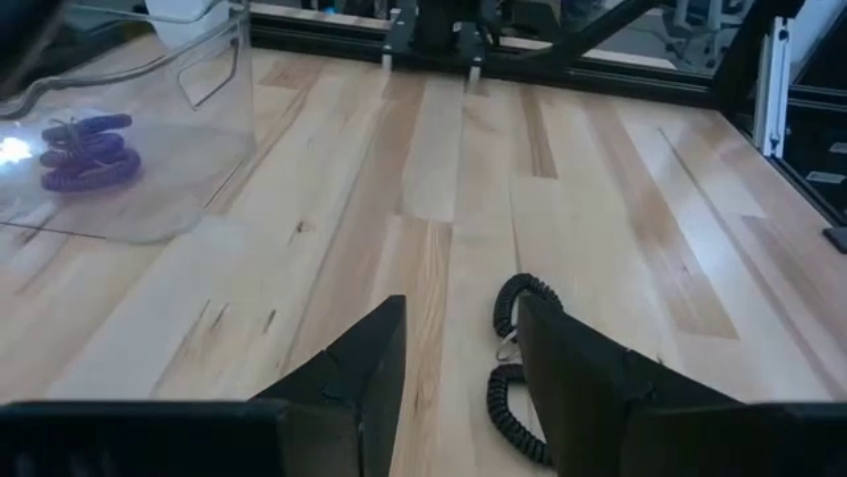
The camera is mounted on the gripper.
Compared with the jaws, is the purple spring keychains at x=88, y=151 on the left or the right?
left
Is a black coil in the frame? Yes or no?
yes
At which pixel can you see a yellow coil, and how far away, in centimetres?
I'd need a view that shows the yellow coil, and this one doesn't.
